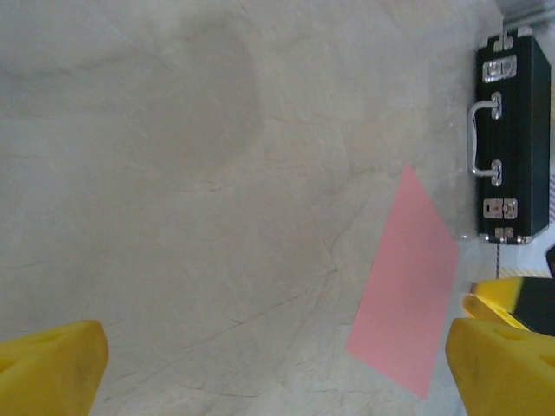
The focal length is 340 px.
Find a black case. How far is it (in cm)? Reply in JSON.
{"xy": [509, 114], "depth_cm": 46.3}
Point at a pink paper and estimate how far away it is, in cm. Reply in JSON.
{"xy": [397, 327], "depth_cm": 33.9}
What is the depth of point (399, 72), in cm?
33.6
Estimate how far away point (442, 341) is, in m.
0.423
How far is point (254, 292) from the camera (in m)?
0.209
